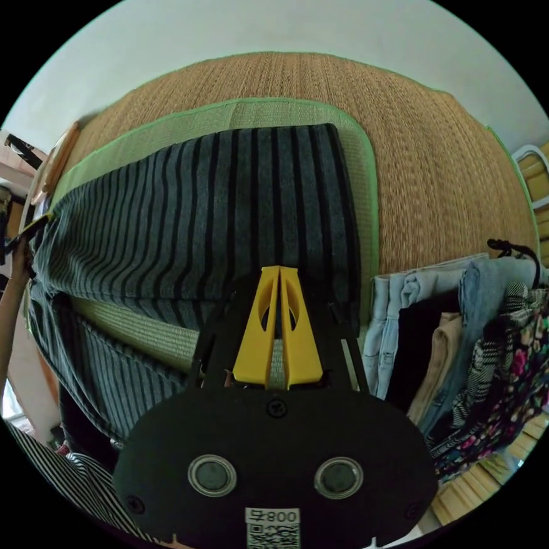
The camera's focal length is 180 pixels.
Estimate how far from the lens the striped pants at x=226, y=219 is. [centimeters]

17.1 cm.

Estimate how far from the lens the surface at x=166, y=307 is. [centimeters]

16.1 cm.

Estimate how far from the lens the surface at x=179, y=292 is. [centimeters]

16.0 cm.

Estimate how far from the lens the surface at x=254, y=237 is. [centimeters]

16.8 cm.

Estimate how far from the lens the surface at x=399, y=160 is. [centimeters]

17.5 cm.

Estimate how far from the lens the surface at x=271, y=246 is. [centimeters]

16.6 cm.

